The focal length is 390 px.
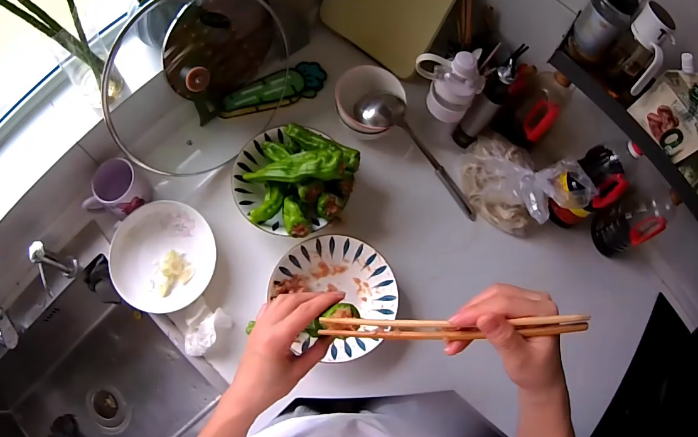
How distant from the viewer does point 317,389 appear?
1.914 ft

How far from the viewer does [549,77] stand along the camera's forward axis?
0.602 metres

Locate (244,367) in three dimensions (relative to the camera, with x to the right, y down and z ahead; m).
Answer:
(-0.102, 0.153, 0.364)

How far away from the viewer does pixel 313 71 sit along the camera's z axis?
781 mm

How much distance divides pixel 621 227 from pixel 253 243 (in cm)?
72.2

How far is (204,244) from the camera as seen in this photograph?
2.058ft

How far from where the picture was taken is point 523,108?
25.89 inches

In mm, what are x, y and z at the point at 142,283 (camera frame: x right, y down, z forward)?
(-359, 120, 606)

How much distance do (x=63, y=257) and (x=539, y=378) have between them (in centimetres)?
80.5

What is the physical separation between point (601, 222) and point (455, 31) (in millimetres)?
503

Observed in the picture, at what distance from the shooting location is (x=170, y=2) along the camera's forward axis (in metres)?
0.519

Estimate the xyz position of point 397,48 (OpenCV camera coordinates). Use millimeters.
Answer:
(110, -353, 757)

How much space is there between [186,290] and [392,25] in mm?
648

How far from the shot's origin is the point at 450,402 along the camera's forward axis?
0.626 meters

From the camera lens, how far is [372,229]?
0.686 metres

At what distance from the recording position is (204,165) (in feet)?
3.170

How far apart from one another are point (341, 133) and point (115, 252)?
1.587ft
